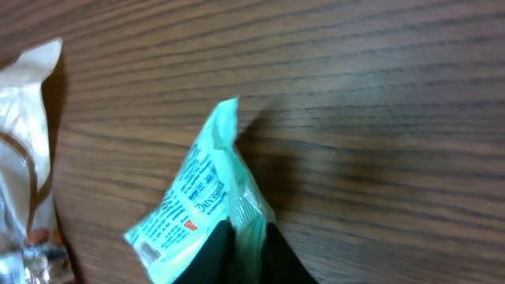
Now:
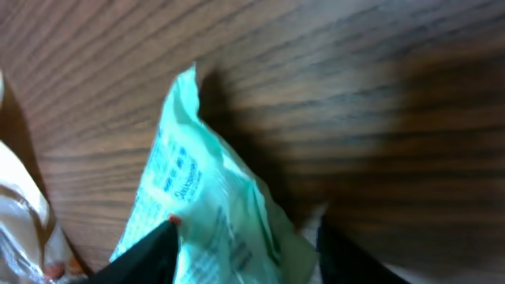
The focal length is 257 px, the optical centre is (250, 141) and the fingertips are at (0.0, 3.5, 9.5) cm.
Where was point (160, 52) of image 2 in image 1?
[232, 81]
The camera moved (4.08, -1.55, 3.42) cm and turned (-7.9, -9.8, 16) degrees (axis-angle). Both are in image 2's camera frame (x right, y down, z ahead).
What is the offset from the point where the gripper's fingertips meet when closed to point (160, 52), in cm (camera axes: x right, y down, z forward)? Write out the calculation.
Match in image 1: (232, 81)
Lens distortion: small
Corrected for the turn = (232, 81) rotated by (7.9, 9.8, -16) degrees = (254, 44)
Disparity in x = 254 − 160 = 94 px
Pixels from centre = 254 − 250 = 4 px
Depth = (focal length × move right − pixels from centre × move ahead) ÷ disparity = (257 × 4.08 − 4 × 3.42) ÷ 94 = (1048.56 − 13.68) ÷ 94 = 1034.88 ÷ 94 = 11.0 cm
Right of the camera = (x − centre x) × depth ÷ focal length = (160 − 250) × 11.0 ÷ 257 = -3.9 cm
Down from the camera = (y − centre y) × depth ÷ focal length = (52 − 141) × 11.0 ÷ 257 = -3.8 cm
From the fingertips = (right, down, depth) − fingertips = (-3.9, -3.8, 11.0) − (0.0, 3.5, 9.5) = (-3.9, -7.3, 1.5) cm
Between the fingers? no
